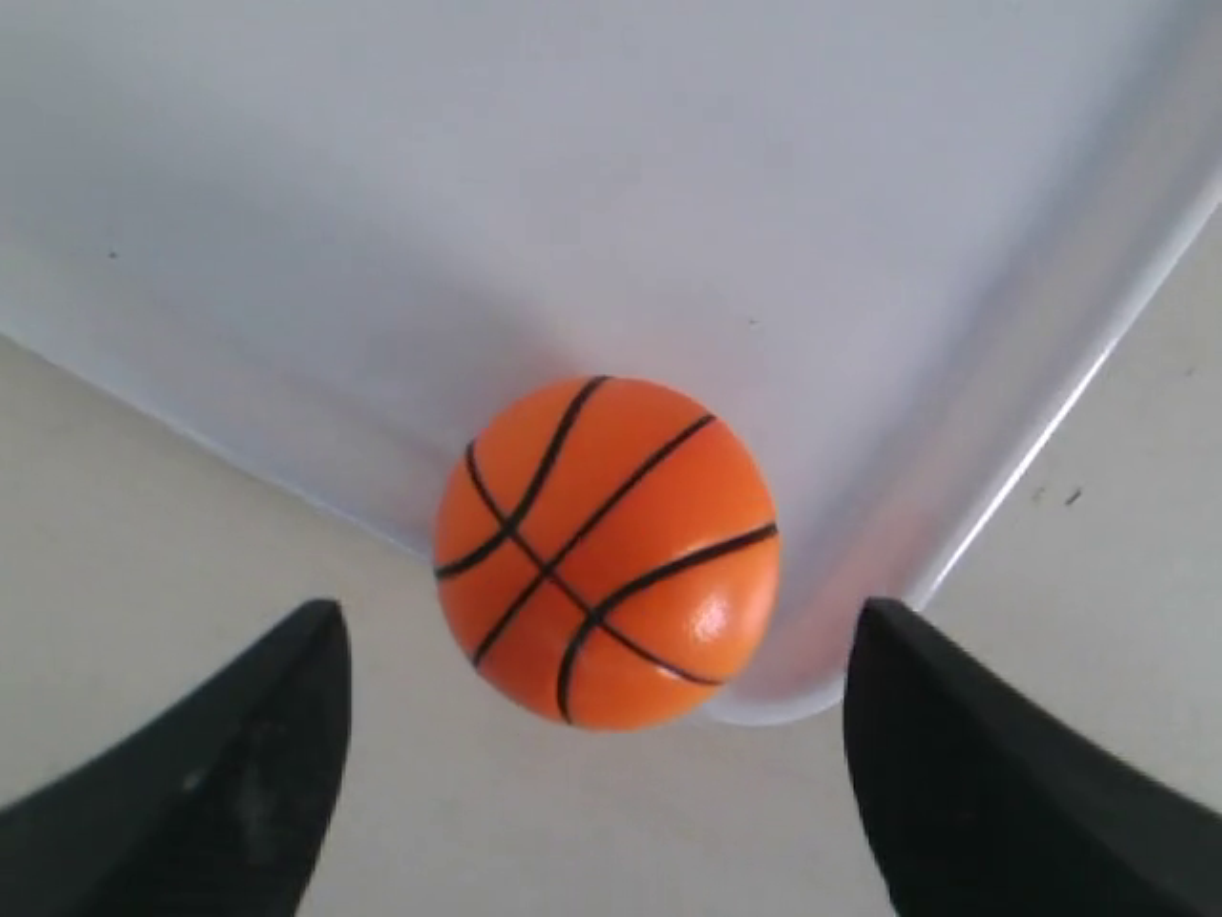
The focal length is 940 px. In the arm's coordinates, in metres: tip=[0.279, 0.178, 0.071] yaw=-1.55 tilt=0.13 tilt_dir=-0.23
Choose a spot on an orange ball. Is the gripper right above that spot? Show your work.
Orange ball: pixel (606, 554)
Spot straight below the gripper: (599, 608)
Offset right in the image ≈ 0.001 m
Offset up in the image ≈ 0.007 m
Image right, in the arm's axes = (cos(yaw), sin(yaw)) = (cos(-1.55), sin(-1.55)) = (0.021, -1.000)
Image up, in the arm's axes = (-sin(yaw), cos(yaw)) = (1.000, 0.021)
Move = offset right * image right + offset up * image up = 0.001 * (0.021, -1.000) + 0.007 * (1.000, 0.021) = (0.007, -0.001) m
New position = tip + move = (0.279, 0.178) + (0.007, -0.001) = (0.286, 0.177) m
Distance to move = sqrt(0.007^2 + (-0.001)^2) = 0.007 m
Lined up (within 0.02 m)? 0.007 < 0.02, so yes
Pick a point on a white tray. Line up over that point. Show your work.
White tray: pixel (573, 211)
Spot straight below the gripper: (599, 608)
Offset right in the image ≈ -0.005 m
Offset up in the image ≈ 0.056 m
Image right, in the arm's axes = (cos(yaw), sin(yaw)) = (cos(-1.55), sin(-1.55)) = (0.021, -1.000)
Image up, in the arm's axes = (-sin(yaw), cos(yaw)) = (1.000, 0.021)
Move = offset right * image right + offset up * image up = -0.005 * (0.021, -1.000) + 0.056 * (1.000, 0.021) = (0.056, 0.006) m
New position = tip + move = (0.279, 0.178) + (0.056, 0.006) = (0.335, 0.184) m
Distance to move = sqrt(0.056^2 + 0.006^2) = 0.056 m
Already lined up (within 0.02 m)? 0.056 >= 0.02, so no
